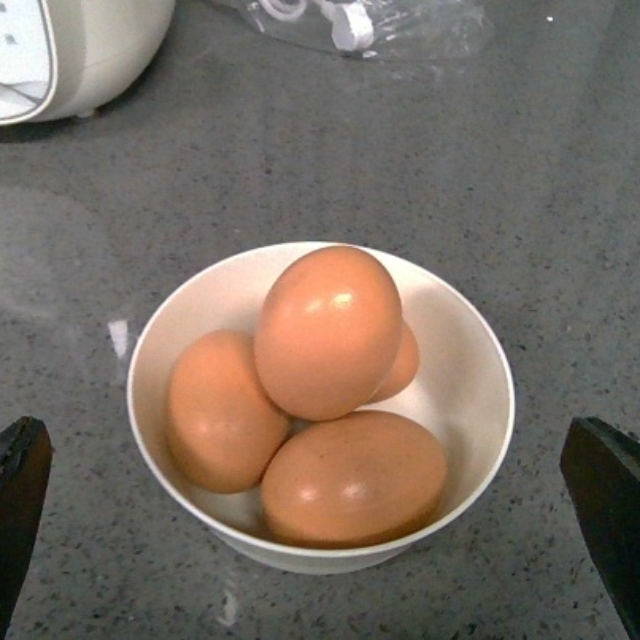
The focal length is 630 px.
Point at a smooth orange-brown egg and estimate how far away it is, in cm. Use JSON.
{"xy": [329, 321], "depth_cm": 16.8}
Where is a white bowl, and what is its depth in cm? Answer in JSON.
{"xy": [459, 396], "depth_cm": 21.3}
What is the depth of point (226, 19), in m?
0.515
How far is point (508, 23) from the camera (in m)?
0.483
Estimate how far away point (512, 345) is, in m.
0.257
